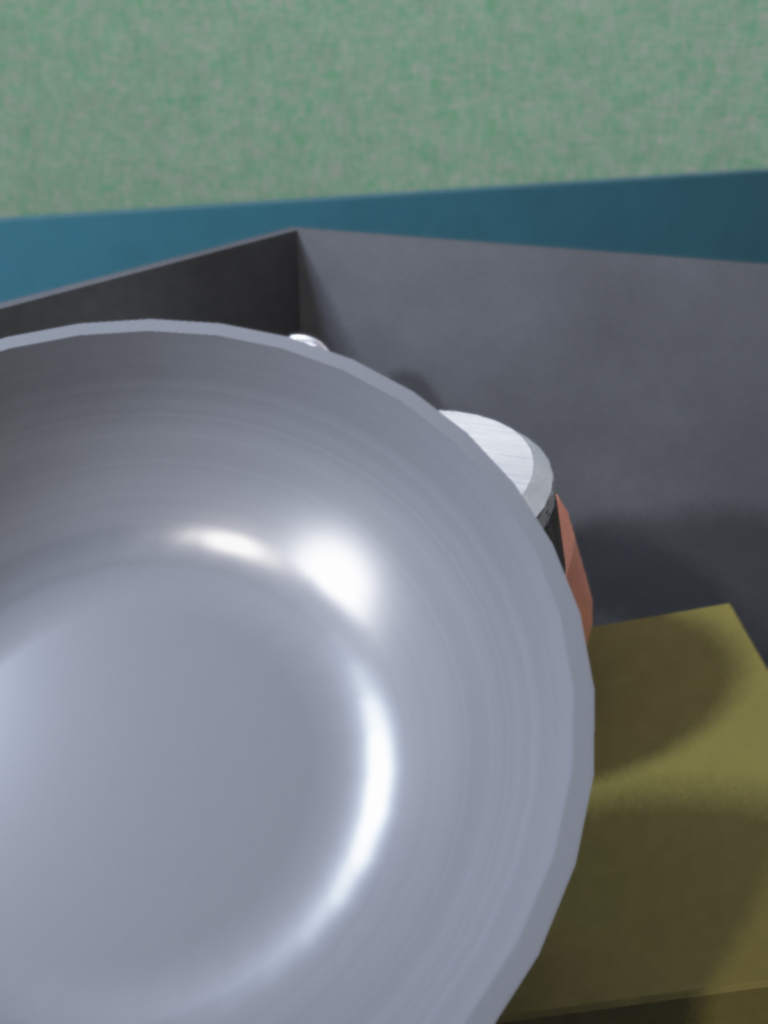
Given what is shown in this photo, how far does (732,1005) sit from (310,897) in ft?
0.26

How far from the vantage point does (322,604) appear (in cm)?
21.5

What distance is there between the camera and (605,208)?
975 millimetres

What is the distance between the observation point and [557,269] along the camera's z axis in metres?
0.42

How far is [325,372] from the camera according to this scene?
212mm

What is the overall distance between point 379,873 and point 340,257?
31.0 cm

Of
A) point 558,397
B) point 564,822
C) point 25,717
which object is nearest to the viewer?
point 564,822

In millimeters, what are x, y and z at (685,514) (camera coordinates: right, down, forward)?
(106, 1, 424)

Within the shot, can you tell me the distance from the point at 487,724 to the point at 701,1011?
69mm

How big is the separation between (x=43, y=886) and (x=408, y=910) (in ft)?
0.19

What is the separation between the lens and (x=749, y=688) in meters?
0.30

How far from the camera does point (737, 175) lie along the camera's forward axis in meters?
1.02

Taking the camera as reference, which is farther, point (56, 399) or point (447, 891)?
point (56, 399)

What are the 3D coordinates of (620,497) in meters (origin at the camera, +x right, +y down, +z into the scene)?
(0.085, -0.005, 0.433)

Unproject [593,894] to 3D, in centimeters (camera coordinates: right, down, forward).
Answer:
(4.2, 7.6, 23.9)

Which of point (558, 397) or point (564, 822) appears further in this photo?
point (558, 397)

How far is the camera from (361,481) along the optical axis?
0.702ft

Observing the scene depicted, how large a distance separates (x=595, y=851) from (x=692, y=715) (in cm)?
6.0

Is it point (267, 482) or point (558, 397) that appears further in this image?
point (558, 397)

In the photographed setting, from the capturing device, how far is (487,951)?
0.518 feet

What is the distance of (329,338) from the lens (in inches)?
18.49

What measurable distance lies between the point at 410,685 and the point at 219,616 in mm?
39

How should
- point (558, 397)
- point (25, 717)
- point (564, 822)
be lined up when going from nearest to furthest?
point (564, 822) → point (25, 717) → point (558, 397)
